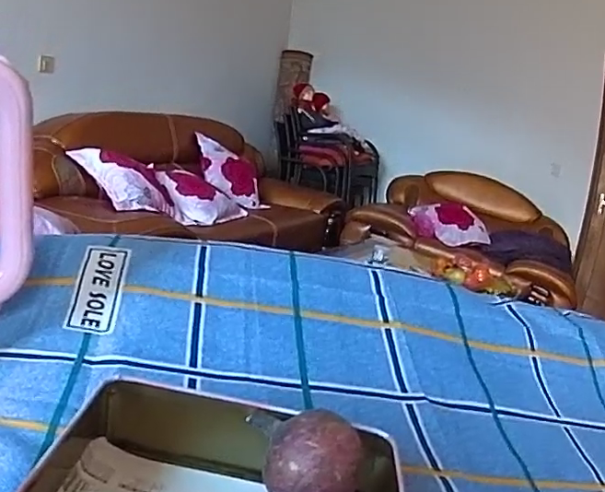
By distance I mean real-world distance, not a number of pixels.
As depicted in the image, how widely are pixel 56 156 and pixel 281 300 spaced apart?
2.145m

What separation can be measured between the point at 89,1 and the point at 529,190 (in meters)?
3.211

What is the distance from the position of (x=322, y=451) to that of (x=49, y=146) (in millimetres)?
2439

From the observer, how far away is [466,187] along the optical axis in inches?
154.29

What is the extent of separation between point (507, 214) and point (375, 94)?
1.409 m

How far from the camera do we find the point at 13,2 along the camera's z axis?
2257mm

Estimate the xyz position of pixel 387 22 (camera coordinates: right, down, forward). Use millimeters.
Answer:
(792, -1810, 4327)

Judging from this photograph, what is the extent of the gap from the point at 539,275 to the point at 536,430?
3.108 m

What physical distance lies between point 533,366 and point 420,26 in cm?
427.4

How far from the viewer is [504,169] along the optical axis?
4.139 metres

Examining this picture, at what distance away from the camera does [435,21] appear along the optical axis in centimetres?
418.9

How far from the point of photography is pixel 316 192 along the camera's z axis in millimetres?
3826

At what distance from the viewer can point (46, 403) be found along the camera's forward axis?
294 mm

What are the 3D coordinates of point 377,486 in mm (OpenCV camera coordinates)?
(42, 114, 261)

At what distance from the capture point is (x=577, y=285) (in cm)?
402.6

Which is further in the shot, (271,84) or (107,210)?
(271,84)

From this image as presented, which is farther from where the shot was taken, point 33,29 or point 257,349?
point 33,29

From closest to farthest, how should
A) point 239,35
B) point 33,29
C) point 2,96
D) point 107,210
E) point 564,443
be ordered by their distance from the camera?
point 2,96 < point 564,443 < point 107,210 < point 33,29 < point 239,35

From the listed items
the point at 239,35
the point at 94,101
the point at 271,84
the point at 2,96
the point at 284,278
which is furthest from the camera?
the point at 271,84

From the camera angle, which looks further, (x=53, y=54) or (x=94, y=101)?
(x=94, y=101)

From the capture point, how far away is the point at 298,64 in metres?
4.638

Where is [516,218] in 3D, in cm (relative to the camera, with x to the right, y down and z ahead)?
(150.4, -25.6, 374.9)

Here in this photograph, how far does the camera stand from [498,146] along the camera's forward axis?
4138 millimetres
